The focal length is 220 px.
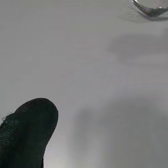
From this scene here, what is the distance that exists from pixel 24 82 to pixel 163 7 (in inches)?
9.81

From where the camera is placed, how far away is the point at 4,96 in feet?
0.928

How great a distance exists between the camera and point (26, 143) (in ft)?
0.236

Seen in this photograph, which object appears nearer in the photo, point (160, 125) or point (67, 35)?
point (160, 125)

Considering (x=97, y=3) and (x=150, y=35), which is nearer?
(x=150, y=35)

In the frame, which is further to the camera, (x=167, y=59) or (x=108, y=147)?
(x=167, y=59)

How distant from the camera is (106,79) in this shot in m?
0.267

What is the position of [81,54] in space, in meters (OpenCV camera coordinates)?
(-0.003, -0.041, 0.312)

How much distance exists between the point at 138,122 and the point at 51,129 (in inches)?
5.30

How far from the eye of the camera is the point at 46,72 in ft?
0.980

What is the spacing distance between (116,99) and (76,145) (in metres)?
0.067

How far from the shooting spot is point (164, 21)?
1.083 feet

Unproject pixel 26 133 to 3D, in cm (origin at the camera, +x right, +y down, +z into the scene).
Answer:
(-1.9, 1.6, 7.3)

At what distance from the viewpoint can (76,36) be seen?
348mm

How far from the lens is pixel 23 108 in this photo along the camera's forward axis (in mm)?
86

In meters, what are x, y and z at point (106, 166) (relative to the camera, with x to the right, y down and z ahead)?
(0.020, 0.072, 0.188)

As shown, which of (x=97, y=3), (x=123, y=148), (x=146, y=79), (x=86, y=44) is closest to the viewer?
(x=123, y=148)

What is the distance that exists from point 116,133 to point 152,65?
0.346 feet

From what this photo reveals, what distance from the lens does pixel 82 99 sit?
0.822 ft

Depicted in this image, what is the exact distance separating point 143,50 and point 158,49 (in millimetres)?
19

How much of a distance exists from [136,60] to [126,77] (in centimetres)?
3.4

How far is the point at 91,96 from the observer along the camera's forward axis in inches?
9.88

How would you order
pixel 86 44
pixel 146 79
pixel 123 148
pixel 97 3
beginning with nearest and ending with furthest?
pixel 123 148, pixel 146 79, pixel 86 44, pixel 97 3
